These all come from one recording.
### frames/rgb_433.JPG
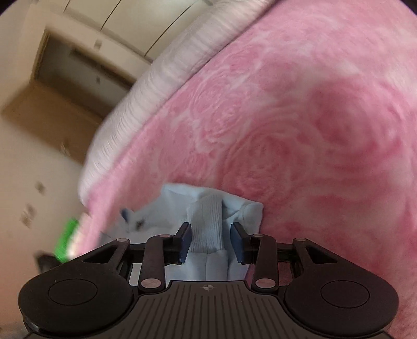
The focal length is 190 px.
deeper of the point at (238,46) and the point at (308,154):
The point at (238,46).
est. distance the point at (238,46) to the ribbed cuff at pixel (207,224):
0.362 meters.
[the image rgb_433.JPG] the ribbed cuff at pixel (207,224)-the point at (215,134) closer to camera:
The ribbed cuff at pixel (207,224).
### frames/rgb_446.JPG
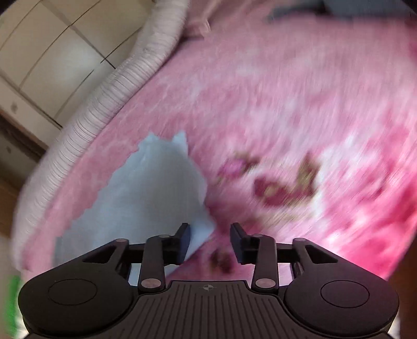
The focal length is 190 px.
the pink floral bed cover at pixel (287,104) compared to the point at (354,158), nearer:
The point at (354,158).
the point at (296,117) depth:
0.197 meters.
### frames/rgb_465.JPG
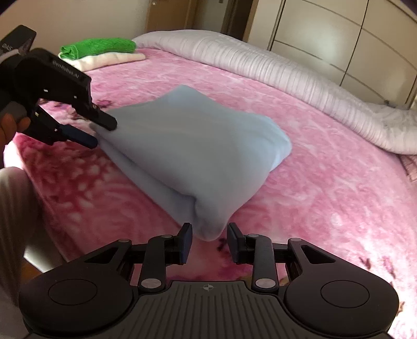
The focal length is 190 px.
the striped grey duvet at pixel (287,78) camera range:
0.661 meters.
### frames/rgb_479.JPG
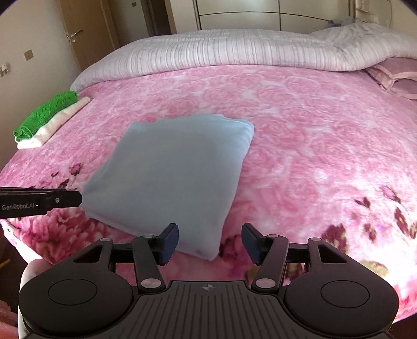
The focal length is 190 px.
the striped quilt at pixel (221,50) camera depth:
0.662 meters.
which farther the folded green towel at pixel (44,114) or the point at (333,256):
The folded green towel at pixel (44,114).
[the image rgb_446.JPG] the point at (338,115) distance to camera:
0.164 meters.
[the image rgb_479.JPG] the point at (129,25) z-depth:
1.624 meters.
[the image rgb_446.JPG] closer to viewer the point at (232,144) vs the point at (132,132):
The point at (232,144).
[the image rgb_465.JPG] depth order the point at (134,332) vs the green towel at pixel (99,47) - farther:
The green towel at pixel (99,47).
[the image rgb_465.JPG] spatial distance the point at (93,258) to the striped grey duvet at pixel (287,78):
0.823 meters.
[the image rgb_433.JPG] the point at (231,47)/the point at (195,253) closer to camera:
The point at (195,253).
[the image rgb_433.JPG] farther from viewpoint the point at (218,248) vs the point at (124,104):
The point at (124,104).
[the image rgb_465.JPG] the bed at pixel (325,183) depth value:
0.292 meters.
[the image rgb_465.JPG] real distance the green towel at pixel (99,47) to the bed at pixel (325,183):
0.771 meters.
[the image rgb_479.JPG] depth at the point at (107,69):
0.746 meters.
